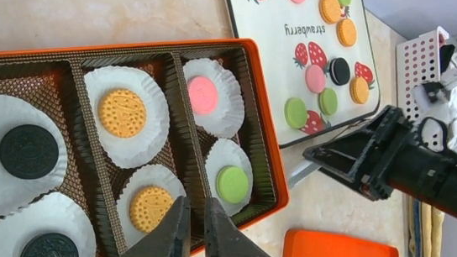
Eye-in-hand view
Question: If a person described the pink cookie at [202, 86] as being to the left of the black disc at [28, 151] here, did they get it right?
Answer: No.

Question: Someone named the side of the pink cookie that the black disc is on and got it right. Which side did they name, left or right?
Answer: Left.

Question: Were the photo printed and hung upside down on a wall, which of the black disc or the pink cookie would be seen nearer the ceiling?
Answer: The black disc.

